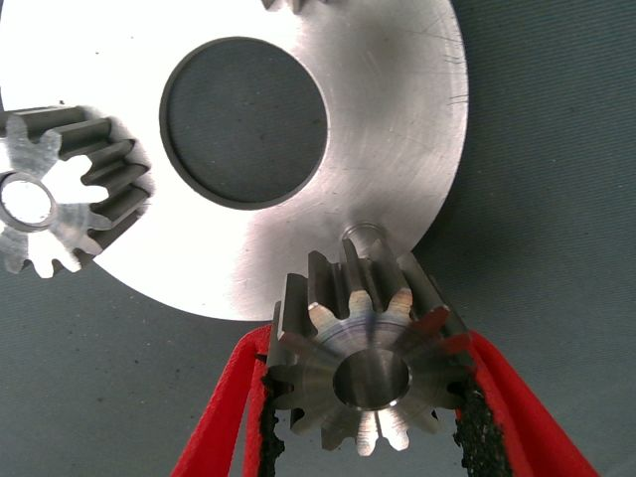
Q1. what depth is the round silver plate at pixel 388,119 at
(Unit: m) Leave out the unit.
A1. 0.118

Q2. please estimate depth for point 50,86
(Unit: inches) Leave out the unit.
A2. 4.3

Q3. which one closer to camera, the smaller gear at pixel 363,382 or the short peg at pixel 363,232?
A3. smaller gear

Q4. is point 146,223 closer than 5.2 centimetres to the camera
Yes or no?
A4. No

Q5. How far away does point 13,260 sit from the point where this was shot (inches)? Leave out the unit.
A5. 3.9

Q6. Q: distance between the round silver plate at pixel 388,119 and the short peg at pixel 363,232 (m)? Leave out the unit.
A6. 0.035

